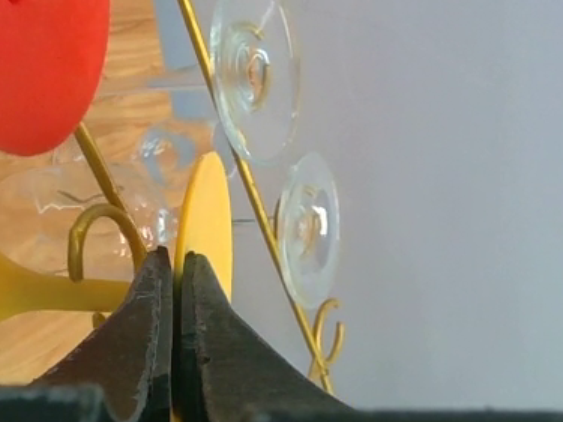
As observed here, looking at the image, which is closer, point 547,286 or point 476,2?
point 476,2

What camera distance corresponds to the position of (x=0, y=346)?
0.55 m

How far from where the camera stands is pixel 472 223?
0.83 m

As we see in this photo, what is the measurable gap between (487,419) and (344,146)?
0.82 metres

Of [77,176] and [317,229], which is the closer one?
[317,229]

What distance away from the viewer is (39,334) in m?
0.60

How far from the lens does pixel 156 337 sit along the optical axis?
0.09 m

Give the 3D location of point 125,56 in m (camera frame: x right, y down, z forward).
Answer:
(-0.191, -0.189, 0.770)

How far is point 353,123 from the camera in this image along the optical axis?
2.769ft

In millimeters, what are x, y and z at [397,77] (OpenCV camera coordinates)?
(137, -163, 814)

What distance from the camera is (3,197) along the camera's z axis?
56.7 cm

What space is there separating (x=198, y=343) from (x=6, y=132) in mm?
68

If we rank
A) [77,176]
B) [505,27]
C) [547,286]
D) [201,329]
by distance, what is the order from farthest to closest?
[547,286] → [505,27] → [77,176] → [201,329]

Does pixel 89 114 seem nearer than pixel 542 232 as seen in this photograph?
Yes

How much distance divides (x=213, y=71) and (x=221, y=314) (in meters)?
0.14

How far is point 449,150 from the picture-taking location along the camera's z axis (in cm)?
81.5

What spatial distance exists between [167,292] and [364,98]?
0.74m

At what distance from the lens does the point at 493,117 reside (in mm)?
791

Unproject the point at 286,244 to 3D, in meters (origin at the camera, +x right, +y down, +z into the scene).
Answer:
(0.001, 0.014, 0.282)

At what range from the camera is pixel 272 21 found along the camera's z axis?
0.26 metres

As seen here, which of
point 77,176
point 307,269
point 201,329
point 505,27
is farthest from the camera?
point 505,27

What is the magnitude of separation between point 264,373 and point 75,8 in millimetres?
111

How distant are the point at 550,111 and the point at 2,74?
738 millimetres
